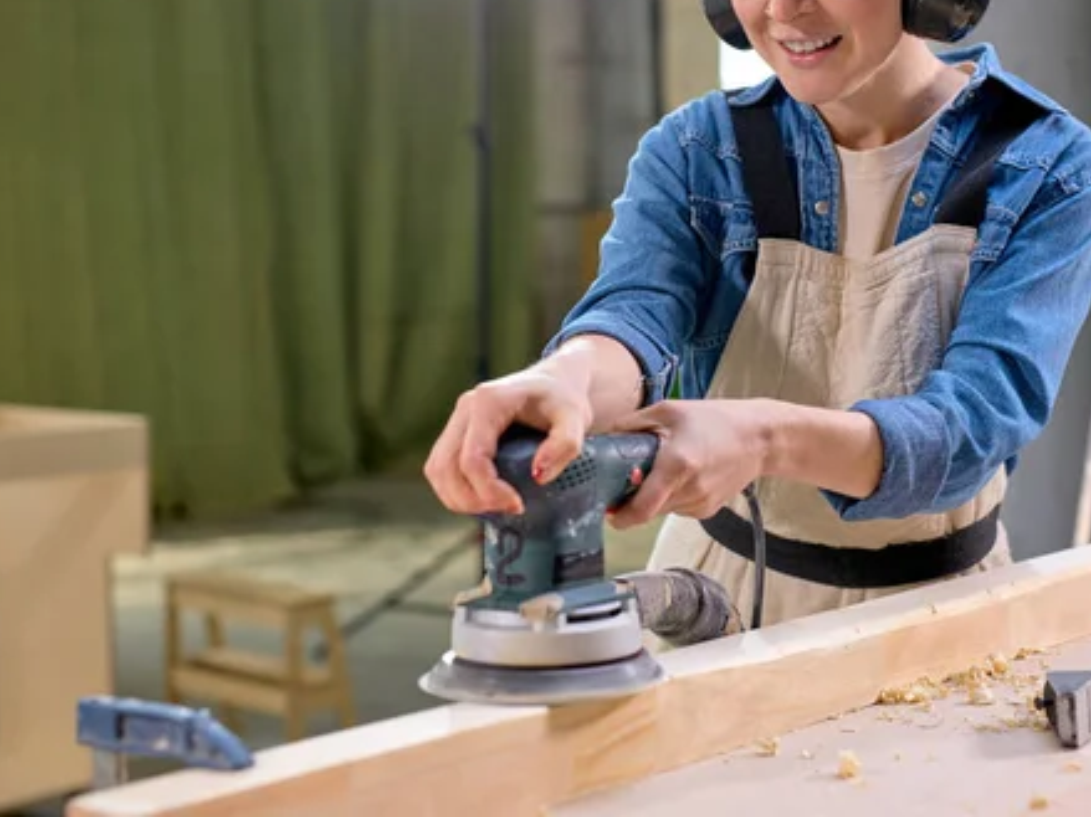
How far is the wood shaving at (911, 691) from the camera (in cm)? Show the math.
Opposite edges: (877, 696), (947, 690)
Physical size ≈ 5.6 cm
Size in pixels = √((947 − 877)² + (696 − 690)²) = 70 px
Focal length ≈ 1900 px
Distance from the camera = focal length × physical size / size in pixels = 1900 × 5.6 / 70 = 152.0 cm
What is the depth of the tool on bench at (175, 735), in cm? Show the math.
Opposite edges: (92, 779), (253, 758)
Physical size ≈ 9.4 cm
Size in pixels = √((253 − 92)² + (779 − 758)²) = 162 px
Distance from the camera = focal length × physical size / size in pixels = 1900 × 9.4 / 162 = 110.2 cm
